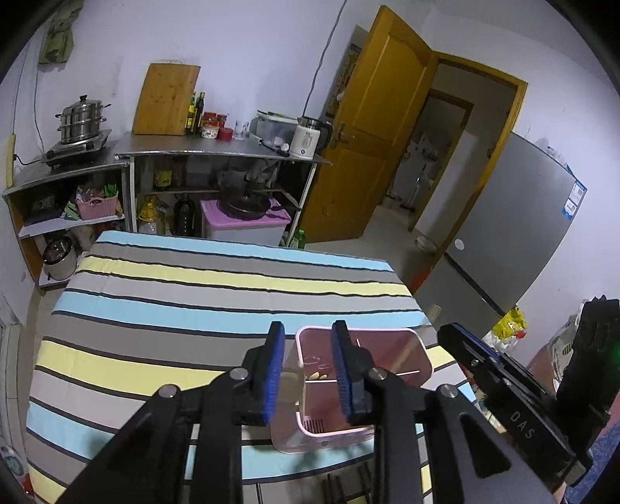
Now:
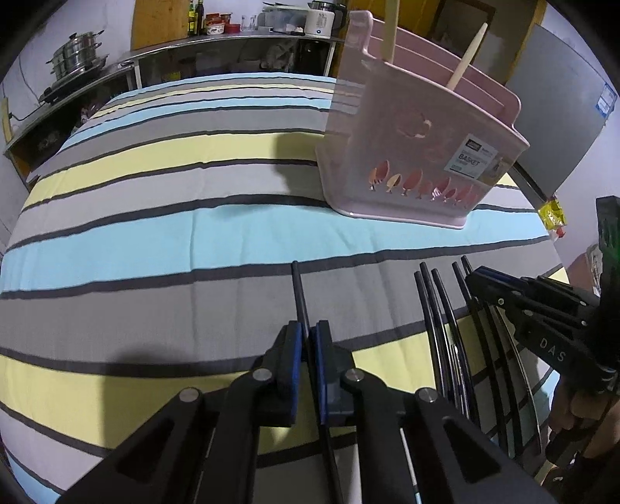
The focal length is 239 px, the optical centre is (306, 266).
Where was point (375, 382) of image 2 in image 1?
on the gripper
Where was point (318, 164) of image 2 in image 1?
hidden
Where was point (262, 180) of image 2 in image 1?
hidden
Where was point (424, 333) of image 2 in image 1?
out of view
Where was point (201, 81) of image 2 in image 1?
[183, 254]
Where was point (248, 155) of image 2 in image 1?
hidden
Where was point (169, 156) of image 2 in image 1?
hidden
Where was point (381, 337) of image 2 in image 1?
out of view
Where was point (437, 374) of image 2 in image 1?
out of view
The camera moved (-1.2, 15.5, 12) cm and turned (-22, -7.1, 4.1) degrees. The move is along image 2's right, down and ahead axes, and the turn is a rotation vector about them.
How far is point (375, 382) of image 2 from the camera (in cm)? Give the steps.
In image 1: it moves with the camera, so can't triangulate
Depth by eye ≈ 7.4 cm
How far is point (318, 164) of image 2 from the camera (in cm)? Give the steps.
In image 1: hidden, so can't triangulate
Depth by eye ≈ 18.9 cm
